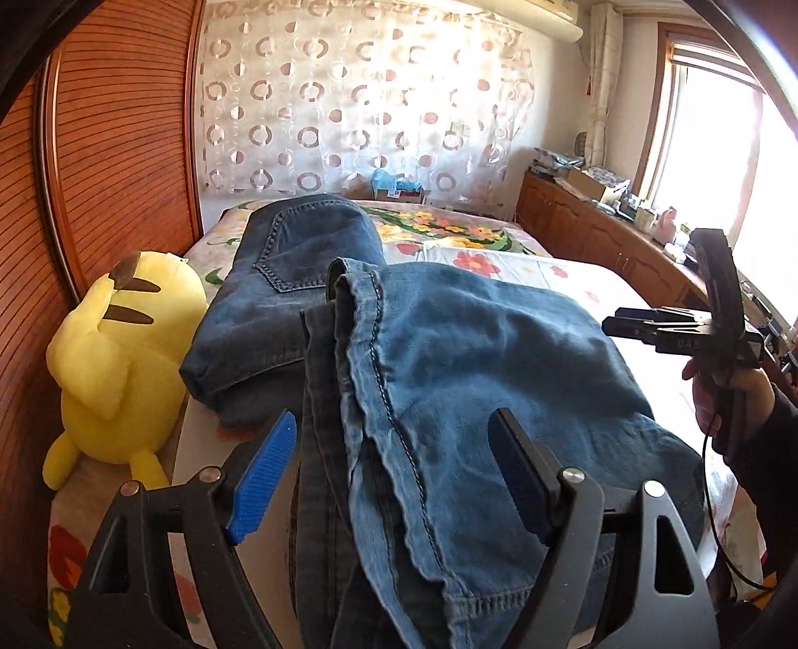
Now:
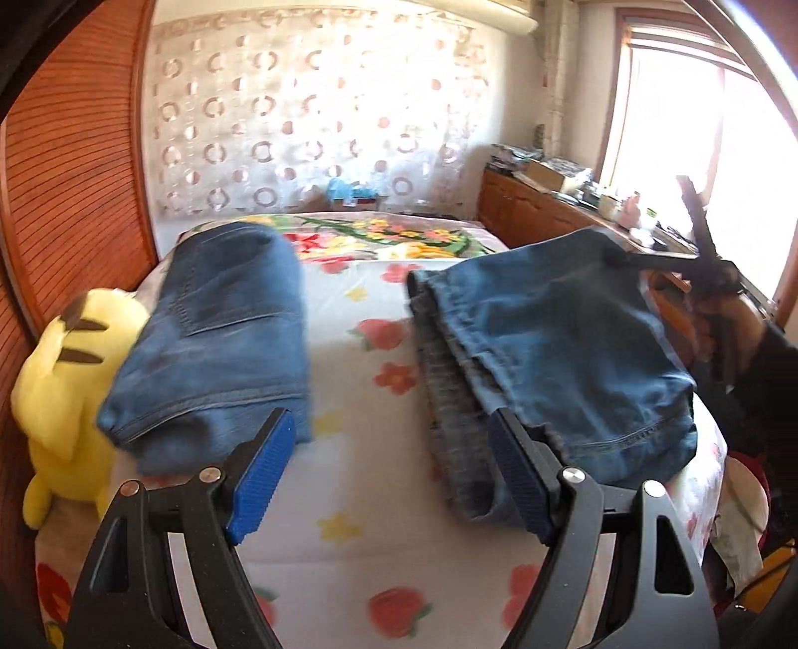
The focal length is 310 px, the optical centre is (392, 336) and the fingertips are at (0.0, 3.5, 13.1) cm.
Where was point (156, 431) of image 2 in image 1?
[247, 381]
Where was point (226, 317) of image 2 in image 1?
[320, 279]
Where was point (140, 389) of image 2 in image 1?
[232, 337]
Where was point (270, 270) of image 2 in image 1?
[365, 242]
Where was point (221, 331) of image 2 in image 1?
[315, 292]
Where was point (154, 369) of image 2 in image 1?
[247, 320]
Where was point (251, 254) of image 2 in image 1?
[338, 225]
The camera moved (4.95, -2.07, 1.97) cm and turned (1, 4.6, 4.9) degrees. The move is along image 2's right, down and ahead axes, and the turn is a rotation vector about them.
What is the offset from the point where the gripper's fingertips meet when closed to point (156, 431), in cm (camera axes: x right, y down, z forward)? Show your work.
Same point in image 1: (247, 381)
Lens distortion: too large to triangulate
Depth by eye ~ 14.3 cm
Right of the camera ~ -14.5 cm
Down from the camera ~ 5.8 cm
Offset = (right, down, depth) - fingertips = (-14.5, 5.8, 14.3) - (0.0, 3.5, 13.1) = (-14.5, 2.3, 1.2) cm
If I closed now, would that point be between the fingertips? no
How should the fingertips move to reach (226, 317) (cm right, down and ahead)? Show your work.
Same point in image 1: (320, 279)
Lens distortion: too large to triangulate
Depth by eye ~ 21.0 cm
Right of the camera ~ -12.6 cm
Down from the camera ~ -1.4 cm
Offset = (right, down, depth) - fingertips = (-12.6, -1.4, 21.0) - (0.0, 3.5, 13.1) = (-12.6, -4.9, 7.9) cm
If I closed now, would that point be between the fingertips? no
